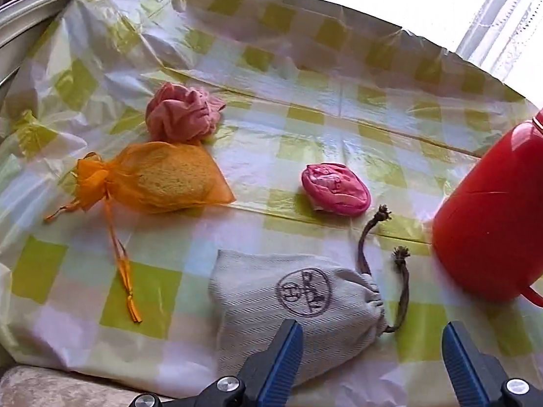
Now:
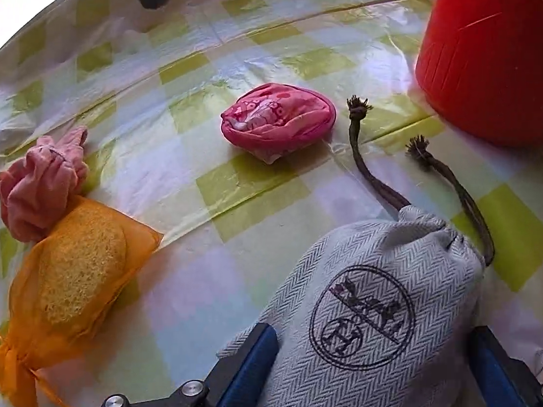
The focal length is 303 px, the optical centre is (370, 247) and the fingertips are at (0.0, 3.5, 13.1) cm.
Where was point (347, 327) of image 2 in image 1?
[296, 290]
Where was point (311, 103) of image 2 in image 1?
[359, 193]
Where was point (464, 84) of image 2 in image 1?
[455, 232]
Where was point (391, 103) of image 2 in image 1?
[407, 222]
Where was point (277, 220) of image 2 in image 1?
[297, 238]
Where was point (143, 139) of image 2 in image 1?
[255, 142]
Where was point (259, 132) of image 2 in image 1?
[319, 188]
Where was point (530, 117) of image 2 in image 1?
[487, 274]
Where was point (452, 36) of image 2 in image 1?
[472, 194]
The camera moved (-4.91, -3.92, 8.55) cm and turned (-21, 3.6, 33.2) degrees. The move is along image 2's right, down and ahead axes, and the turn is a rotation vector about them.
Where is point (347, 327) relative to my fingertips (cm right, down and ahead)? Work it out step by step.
Same point in image 1: (296, 290)
Lens distortion: small
Corrected for the turn = (296, 290) rotated by (21, -3.6, -33.2) degrees = (282, 223)
Disparity in y = 223 − 327 = -104 px
Pixels from centre = 223 − 247 = -24 px
Depth = (focal length × move down − pixels from centre × move ahead) ÷ disparity = (303 × (-3.92) − (-24) × 8.55) ÷ (-104) = (-1187.76 − (-205.2)) ÷ (-104) = -982.56 ÷ (-104) = 9.4 cm
Right of the camera = (x − centre x) × depth ÷ focal length = (347 − 370) × 9.4 ÷ 303 = -0.7 cm
Down from the camera = (y − centre y) × depth ÷ focal length = (327 − 247) × 9.4 ÷ 303 = 2.5 cm
From the fingertips = (right, down, depth) − fingertips = (-0.7, 2.5, 9.4) − (0.0, 3.5, 13.1) = (-0.7, -1.0, -3.7) cm
Between the fingers? maybe
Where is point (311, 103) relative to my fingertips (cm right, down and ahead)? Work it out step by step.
Same point in image 1: (359, 193)
Lens distortion: too large to triangulate
Depth ≈ 18.4 cm
Right of the camera ≈ -4.0 cm
Down from the camera ≈ -9.6 cm
From the fingertips = (right, down, depth) − fingertips = (-4.0, -9.6, 18.4) − (0.0, 3.5, 13.1) = (-4.0, -13.1, 5.3) cm
Between the fingers? no
